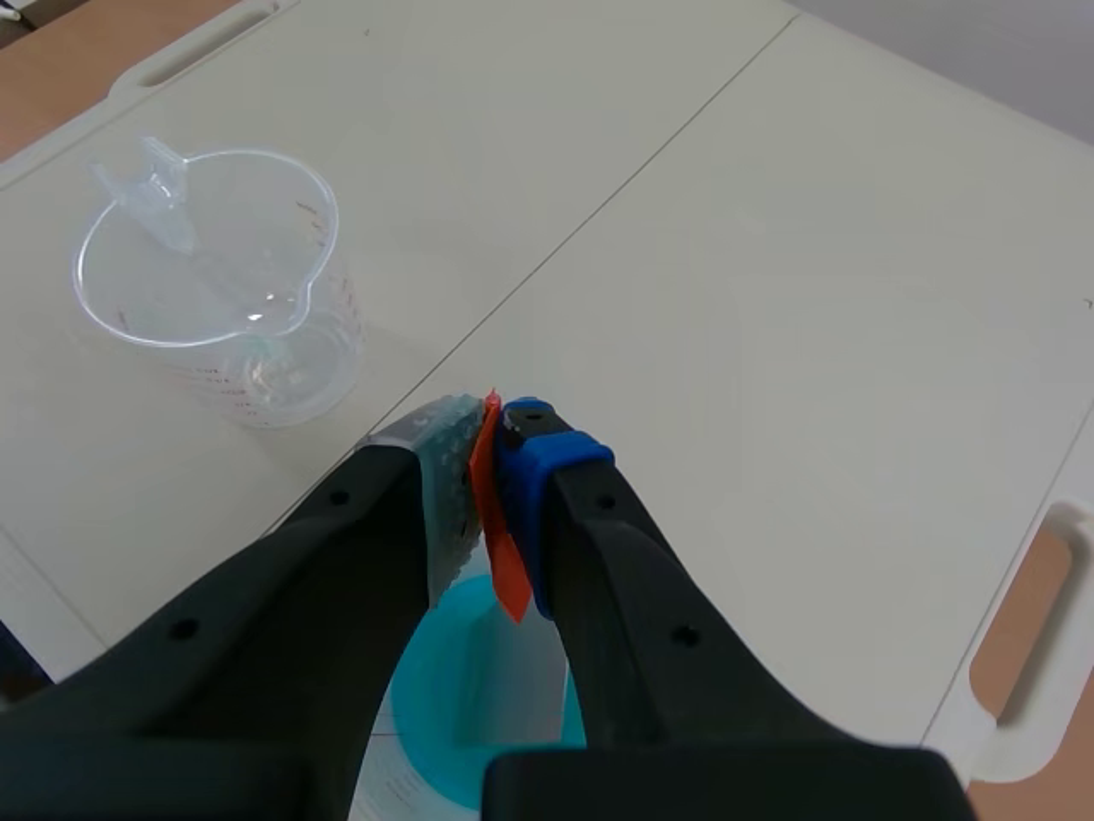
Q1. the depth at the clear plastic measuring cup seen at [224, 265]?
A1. 29.6 cm

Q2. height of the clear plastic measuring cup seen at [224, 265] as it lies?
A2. 8.8 cm

